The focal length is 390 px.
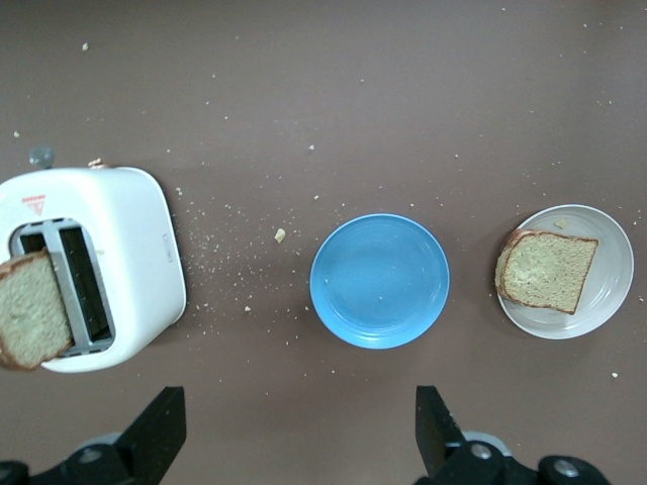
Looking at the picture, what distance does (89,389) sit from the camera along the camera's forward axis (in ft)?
1.989

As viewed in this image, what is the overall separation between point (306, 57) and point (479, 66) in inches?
9.23

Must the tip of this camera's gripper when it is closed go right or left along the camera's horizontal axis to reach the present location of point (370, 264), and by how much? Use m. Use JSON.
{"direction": "right", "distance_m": 0.073}

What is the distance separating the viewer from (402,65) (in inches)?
20.75

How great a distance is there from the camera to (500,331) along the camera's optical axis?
0.591 m

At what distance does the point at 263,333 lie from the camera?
23.29 inches

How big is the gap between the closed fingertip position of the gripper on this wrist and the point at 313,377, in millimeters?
461

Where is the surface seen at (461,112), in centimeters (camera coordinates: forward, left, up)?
(53.7, -18.6, 18.5)

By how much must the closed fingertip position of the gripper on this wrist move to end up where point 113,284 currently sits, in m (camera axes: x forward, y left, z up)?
(0.246, 0.215, 0.023)

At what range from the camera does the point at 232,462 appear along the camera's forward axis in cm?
62.8

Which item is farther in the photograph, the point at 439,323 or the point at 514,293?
the point at 439,323

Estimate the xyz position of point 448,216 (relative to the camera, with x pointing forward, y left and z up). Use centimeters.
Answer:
(56.2, -17.4, 4.3)

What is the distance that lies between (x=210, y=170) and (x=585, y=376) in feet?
2.121

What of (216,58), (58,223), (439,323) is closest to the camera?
(58,223)

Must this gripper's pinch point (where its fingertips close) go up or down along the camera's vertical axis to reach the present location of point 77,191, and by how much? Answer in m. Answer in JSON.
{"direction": "up", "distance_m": 0.119}

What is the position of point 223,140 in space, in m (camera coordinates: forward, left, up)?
(0.543, 0.143, 0.147)

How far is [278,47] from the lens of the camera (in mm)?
523

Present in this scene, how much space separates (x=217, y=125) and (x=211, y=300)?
252 millimetres

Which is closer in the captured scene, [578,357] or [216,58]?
[216,58]

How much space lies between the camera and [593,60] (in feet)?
1.726

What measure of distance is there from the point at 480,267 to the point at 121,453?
545mm

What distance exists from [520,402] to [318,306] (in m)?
0.356

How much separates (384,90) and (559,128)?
250 millimetres

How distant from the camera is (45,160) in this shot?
40.7 centimetres

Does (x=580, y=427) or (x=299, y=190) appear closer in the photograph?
(x=299, y=190)

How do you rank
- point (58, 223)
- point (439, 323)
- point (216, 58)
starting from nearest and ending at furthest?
point (58, 223)
point (216, 58)
point (439, 323)

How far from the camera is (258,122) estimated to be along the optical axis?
539 millimetres
